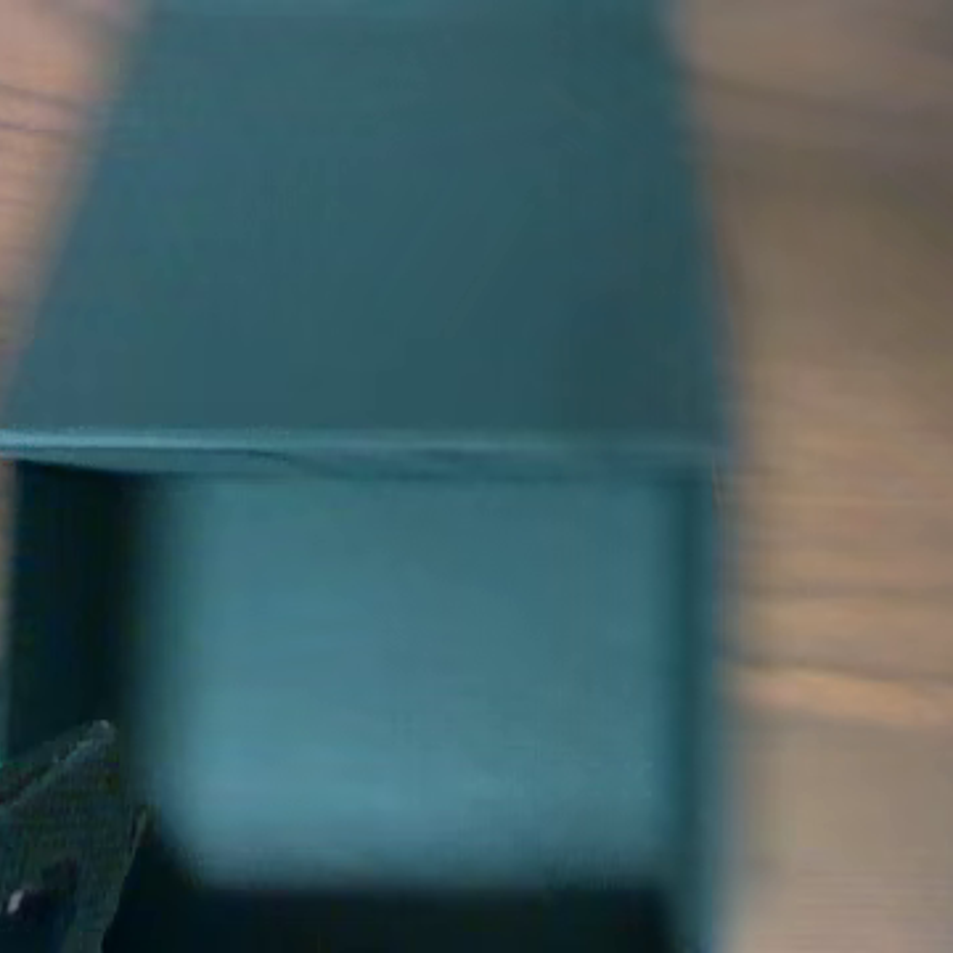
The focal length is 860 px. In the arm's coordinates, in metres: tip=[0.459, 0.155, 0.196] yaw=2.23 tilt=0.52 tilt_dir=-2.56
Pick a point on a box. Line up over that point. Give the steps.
Box: at (363, 435)
Going straight down, the gripper lands at: (510, 623)
Gap right in the image ~ -0.040 m
Gap up in the image ~ 0.055 m
Image right, in the arm's axes = (cos(yaw), sin(yaw)) = (cos(2.23), sin(2.23)) = (-0.612, 0.790)
Image up, in the arm's axes = (-sin(yaw), cos(yaw)) = (-0.790, -0.612)
Move = gap right * image right + gap up * image up = -0.040 * (-0.612, 0.790) + 0.055 * (-0.790, -0.612) = (-0.019, -0.065) m
New position = tip + move = (0.459, 0.155) + (-0.019, -0.065) = (0.440, 0.090) m
Distance to move = sqrt((-0.019)**2 + (-0.065)**2) = 0.068 m
Lined up before the move (within 0.02 m)? 0.068 >= 0.02, so no
